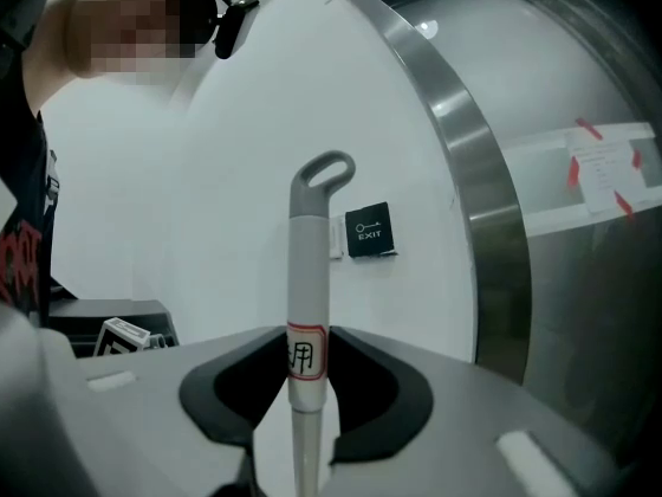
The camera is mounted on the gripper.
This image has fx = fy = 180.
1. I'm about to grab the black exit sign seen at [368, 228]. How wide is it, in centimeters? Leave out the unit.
7.8
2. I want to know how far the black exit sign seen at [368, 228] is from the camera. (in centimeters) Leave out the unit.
30.4
